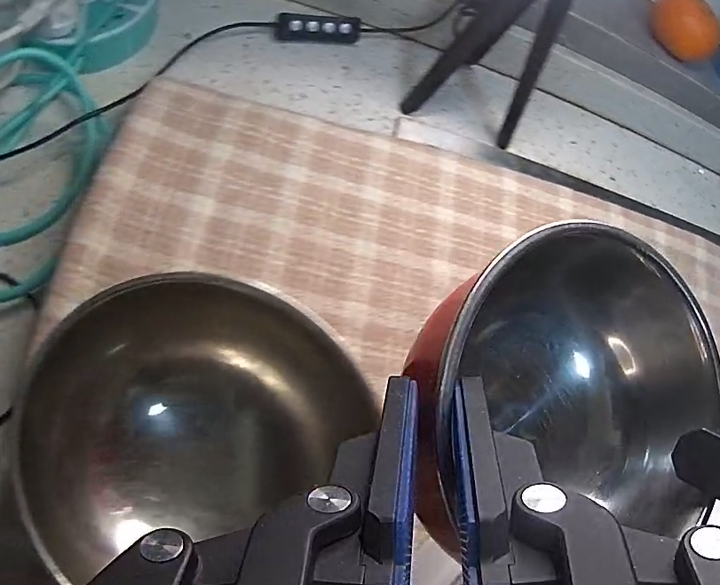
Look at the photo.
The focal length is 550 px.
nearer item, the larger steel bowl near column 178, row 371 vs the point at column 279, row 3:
larger steel bowl near column 178, row 371
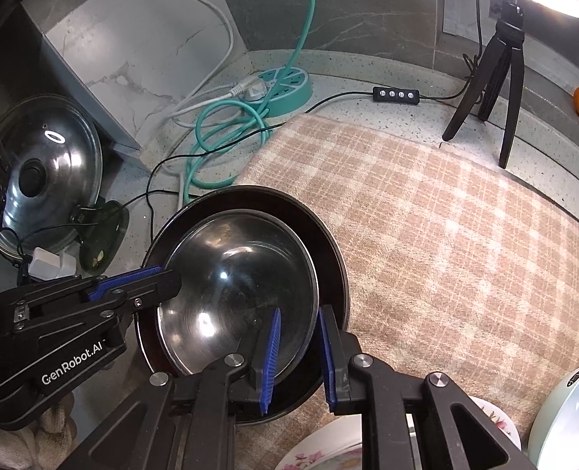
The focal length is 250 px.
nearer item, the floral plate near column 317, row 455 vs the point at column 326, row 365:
point at column 326, row 365
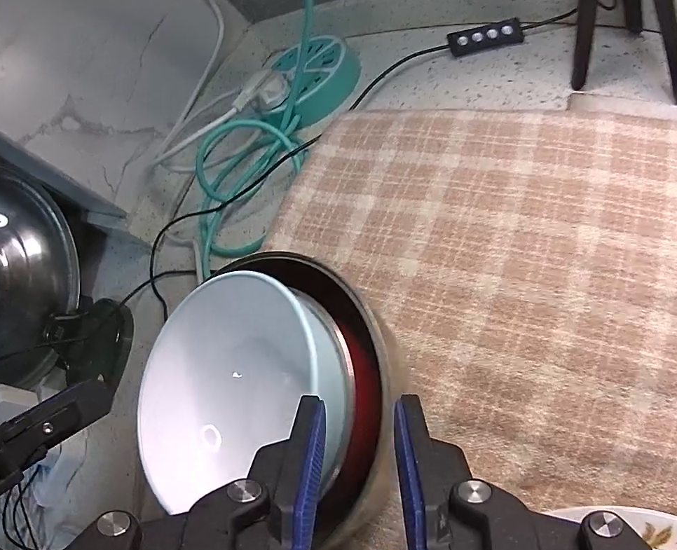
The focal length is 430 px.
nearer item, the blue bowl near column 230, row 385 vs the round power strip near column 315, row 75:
blue bowl
